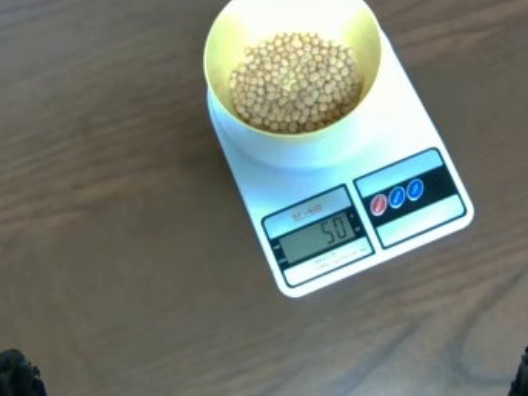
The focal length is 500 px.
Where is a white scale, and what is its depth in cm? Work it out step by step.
Pixel: (353, 211)
Endpoints: (244, 199), (432, 124)
Apparent size = sqrt((432 - 244)**2 + (199 - 124)**2) = 202 px
True size ~ 15.1 cm
Distance from the camera = focal length * true size / apparent size = 500 * 15.1 / 202 = 37.4 cm
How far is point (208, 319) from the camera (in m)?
0.371
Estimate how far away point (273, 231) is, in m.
0.363
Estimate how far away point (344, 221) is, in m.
0.362
